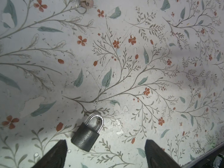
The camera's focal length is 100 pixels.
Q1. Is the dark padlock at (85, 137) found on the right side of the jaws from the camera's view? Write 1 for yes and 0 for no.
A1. 0

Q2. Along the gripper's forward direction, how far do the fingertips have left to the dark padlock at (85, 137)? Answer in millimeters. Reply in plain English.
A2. 35 mm in the pointing direction.

